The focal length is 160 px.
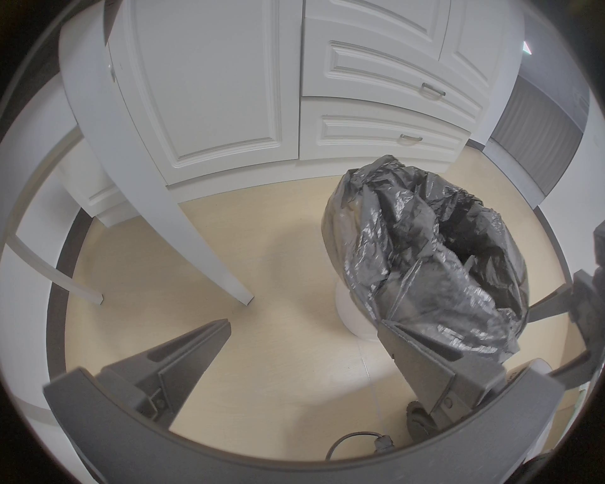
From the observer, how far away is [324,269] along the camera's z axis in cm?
36.5

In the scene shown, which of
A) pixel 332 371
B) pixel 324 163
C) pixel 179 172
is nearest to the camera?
pixel 332 371

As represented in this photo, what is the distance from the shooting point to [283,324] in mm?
299

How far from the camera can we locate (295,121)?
1.150 ft

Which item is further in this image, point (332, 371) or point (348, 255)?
point (332, 371)

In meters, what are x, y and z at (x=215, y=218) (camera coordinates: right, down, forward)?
(-0.247, -0.069, 0.435)

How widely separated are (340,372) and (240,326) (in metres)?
0.21

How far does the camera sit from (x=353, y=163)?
20.28 inches

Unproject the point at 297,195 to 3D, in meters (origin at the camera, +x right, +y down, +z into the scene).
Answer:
(-0.011, -0.144, 0.491)

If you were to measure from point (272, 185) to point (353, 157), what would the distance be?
28.4 cm

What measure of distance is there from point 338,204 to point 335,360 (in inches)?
11.21

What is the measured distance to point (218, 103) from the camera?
267 millimetres

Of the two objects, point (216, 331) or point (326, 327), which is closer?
point (216, 331)

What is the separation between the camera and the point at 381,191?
135 mm

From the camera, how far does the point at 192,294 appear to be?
0.32 m

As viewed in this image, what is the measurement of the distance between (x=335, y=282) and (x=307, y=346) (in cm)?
14.4

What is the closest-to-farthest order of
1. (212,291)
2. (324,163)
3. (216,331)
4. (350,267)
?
(216,331) → (350,267) → (212,291) → (324,163)

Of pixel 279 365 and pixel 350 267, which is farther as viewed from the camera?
pixel 279 365

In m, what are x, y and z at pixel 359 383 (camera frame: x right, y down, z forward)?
(0.110, 0.265, 0.237)

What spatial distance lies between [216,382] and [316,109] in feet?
2.08

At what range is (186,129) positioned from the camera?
287 millimetres

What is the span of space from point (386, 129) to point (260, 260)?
53.3cm

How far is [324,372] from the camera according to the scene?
25.1 cm
